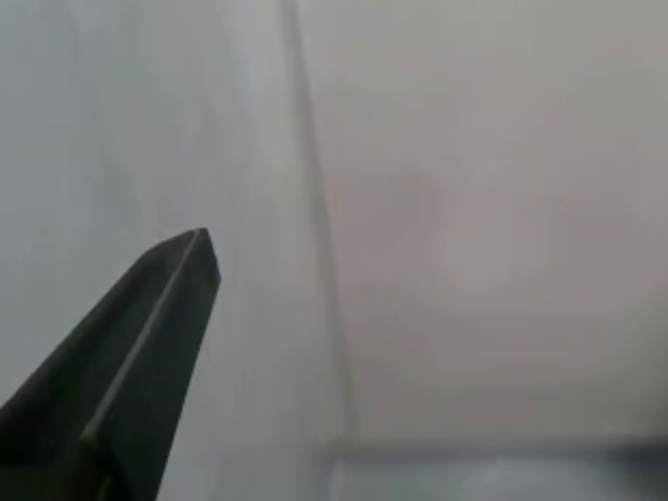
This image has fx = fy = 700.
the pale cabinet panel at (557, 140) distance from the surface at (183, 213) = 28 cm
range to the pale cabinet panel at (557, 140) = 50 cm
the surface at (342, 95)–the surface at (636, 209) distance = 25 cm
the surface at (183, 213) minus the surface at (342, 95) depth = -14 cm
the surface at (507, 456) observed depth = 81 cm
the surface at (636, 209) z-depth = 53 cm
